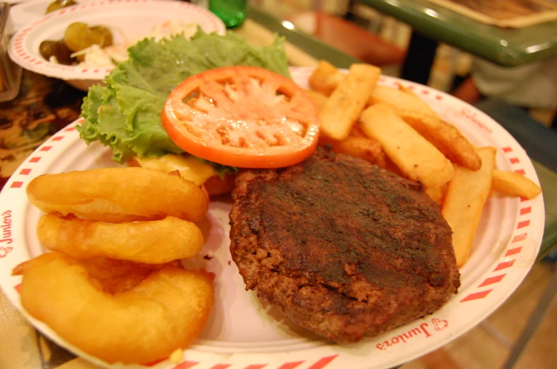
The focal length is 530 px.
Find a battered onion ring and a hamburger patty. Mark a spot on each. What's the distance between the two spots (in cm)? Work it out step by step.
Battered onion ring: pixel (118, 312), depth ≈ 21.1 cm
Hamburger patty: pixel (340, 246), depth ≈ 25.1 cm
Gap in the image plane ≈ 9.5 cm
Depth gap = 25.1 − 21.1 = 4.0 cm
Total distance = √(gap in the image plane² + depth gap²) = √(9.5² + 4.0²) = 10.3 cm
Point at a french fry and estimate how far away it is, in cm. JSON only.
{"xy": [468, 202], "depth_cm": 29.4}
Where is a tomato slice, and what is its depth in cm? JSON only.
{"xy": [242, 117], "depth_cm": 30.8}
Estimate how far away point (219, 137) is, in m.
0.293
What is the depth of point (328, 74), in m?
0.372
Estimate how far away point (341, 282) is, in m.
0.238
